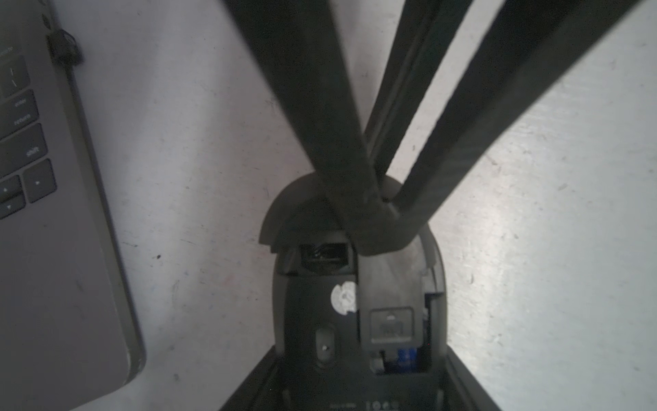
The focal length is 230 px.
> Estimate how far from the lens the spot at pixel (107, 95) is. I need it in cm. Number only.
12.1
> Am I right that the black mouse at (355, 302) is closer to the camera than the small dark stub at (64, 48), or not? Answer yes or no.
yes
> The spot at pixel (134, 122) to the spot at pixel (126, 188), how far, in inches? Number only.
1.3
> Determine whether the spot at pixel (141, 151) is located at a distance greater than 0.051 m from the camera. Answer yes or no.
yes
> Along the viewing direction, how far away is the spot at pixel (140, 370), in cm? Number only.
11.1
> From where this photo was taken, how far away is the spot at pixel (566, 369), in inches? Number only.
3.7
